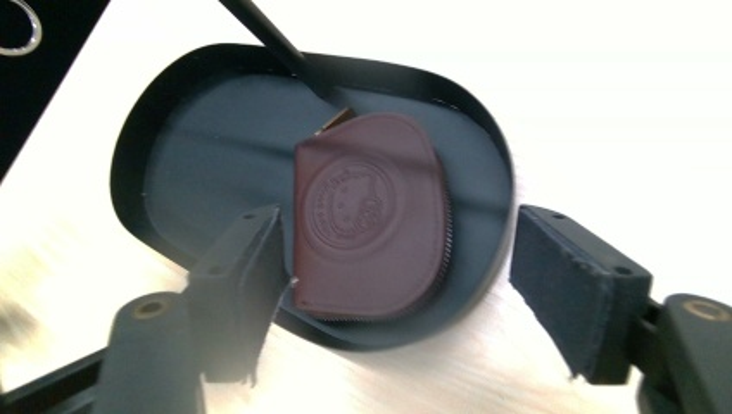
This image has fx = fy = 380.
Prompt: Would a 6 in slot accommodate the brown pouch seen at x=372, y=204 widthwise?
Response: yes

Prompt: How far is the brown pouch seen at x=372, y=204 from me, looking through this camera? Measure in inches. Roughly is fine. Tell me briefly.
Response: The camera sees the brown pouch seen at x=372, y=204 at a depth of 7 in.

